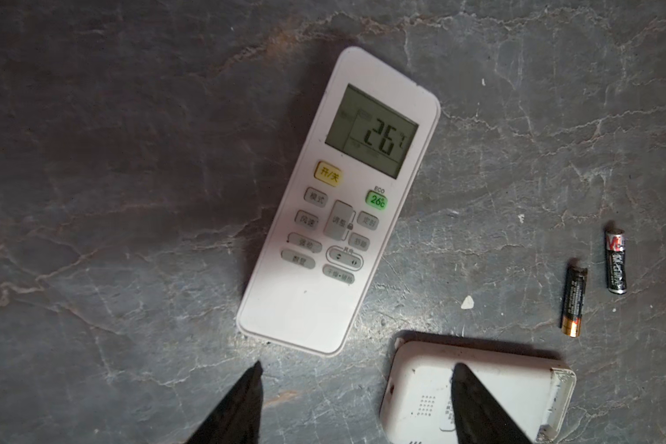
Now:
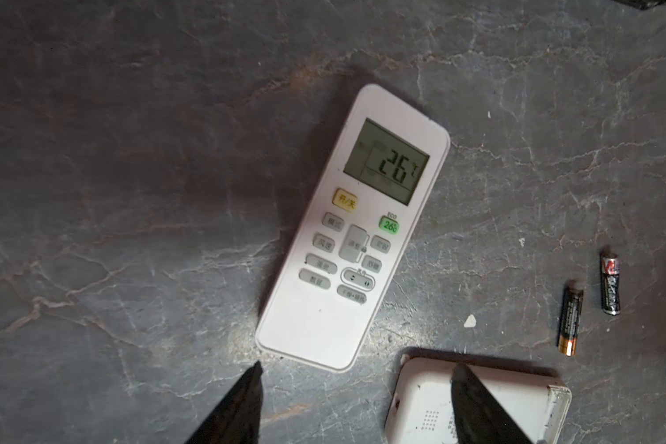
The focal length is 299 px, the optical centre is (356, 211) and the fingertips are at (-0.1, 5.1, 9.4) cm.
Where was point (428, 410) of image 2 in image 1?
[424, 395]
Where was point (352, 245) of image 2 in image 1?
[337, 222]
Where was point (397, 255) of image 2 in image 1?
[387, 232]
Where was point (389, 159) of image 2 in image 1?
[374, 129]
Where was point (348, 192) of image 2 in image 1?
[330, 164]
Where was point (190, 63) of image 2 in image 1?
[156, 29]
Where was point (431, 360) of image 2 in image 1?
[427, 343]
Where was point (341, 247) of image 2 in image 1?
[325, 224]
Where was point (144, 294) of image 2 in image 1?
[119, 278]
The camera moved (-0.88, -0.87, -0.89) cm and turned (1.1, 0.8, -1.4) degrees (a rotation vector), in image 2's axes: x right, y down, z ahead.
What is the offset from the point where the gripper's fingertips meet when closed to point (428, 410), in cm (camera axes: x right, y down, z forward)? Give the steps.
Match in image 1: (424, 395)
Lens distortion: small
Without the rotation = (424, 395) rotated by (-1.1, -0.8, 1.4) degrees = (416, 404)
Shift in x = 416 - 428 = -12 px
Pixels from centre = 416 - 356 = 60 px
Depth = (focal length * move right - pixels from centre * move ahead) / shift = (299 * (-0.88) - 60 * (-0.89)) / (-12) = (-263.12 - (-53.4)) / (-12) = -209.72 / (-12) = 17.5 cm
Right of the camera ~ 4.2 cm
Down from the camera ~ 10.9 cm
From the fingertips = (right, down, depth) - fingertips = (4.2, 10.9, 17.5) - (-0.1, 5.1, 9.4) = (4.3, 5.8, 8.1) cm
Between the fingers? no
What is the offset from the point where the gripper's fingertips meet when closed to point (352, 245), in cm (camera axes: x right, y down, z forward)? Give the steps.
Match in image 1: (337, 222)
Lens distortion: small
Without the rotation = (337, 222) rotated by (-1.1, -0.8, 1.4) degrees = (332, 227)
Shift in x = 332 - 352 = -20 px
Pixels from centre = 332 - 356 = -24 px
Depth = (focal length * move right - pixels from centre * move ahead) / shift = (299 * (-0.88) - (-24) * (-0.89)) / (-20) = (-263.12 - 21.36) / (-20) = -284.48 / (-20) = 14.2 cm
Right of the camera = (x - centre x) * depth / focal length = (352 - 356) * 14.2 / 299 = -0.2 cm
Down from the camera = (y - centre y) * depth / focal length = (245 - 211) * 14.2 / 299 = 1.6 cm
From the fingertips = (right, down, depth) - fingertips = (-0.2, 1.6, 14.2) - (-0.1, 5.1, 9.4) = (-0.1, -3.5, 4.8) cm
Between the fingers? no
